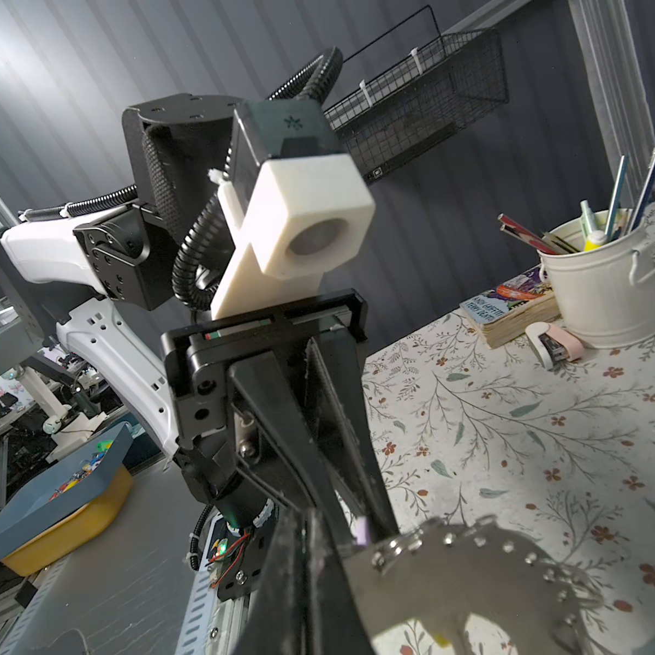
1. Which side should I shove the book from, left or right, so it slides out of the frame across the closer side edge?
left
2. If you stood opposite the camera facing the lens, which side is the book on, right or left?
left
